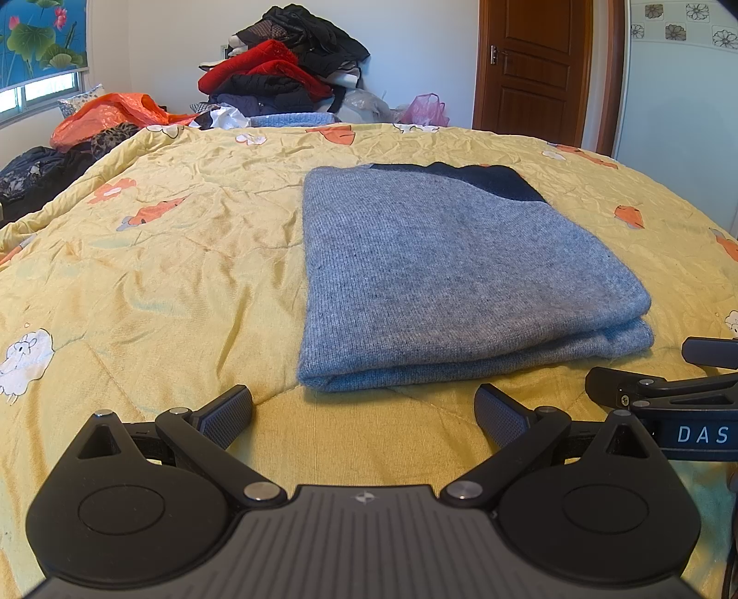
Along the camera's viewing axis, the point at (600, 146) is 112.8 centimeters out.
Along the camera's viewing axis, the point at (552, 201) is 35.7 centimeters out.
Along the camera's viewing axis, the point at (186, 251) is 24.3 centimeters out.
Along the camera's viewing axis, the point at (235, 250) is 24.6 centimeters out.
